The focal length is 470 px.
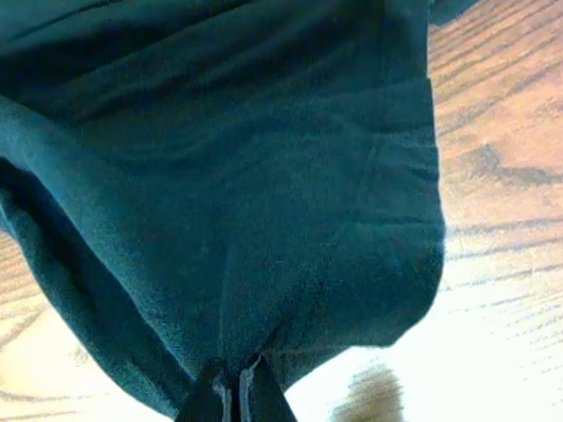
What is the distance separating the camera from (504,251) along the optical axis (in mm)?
297

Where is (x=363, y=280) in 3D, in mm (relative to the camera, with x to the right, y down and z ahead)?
(48, 41, 284)

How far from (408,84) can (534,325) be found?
0.545ft

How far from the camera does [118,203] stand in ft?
0.912

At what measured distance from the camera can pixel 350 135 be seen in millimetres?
283

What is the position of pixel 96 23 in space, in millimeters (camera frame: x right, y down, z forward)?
(-119, -120, 292)

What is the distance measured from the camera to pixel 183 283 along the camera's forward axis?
273mm

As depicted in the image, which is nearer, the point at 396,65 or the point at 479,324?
the point at 396,65

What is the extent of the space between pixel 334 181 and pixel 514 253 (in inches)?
4.60

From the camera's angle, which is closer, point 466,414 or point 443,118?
point 443,118

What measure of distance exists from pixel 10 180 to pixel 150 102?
0.372 ft

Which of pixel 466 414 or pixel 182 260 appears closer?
pixel 182 260

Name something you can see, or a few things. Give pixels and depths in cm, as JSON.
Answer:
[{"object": "cloth", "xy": [182, 151], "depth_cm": 28.7}]

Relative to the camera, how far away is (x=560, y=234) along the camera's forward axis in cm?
29.1

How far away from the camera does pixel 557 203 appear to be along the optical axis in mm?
288

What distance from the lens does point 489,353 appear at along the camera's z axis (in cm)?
30.9

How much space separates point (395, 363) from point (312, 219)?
11.6 cm

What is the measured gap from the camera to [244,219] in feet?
0.924
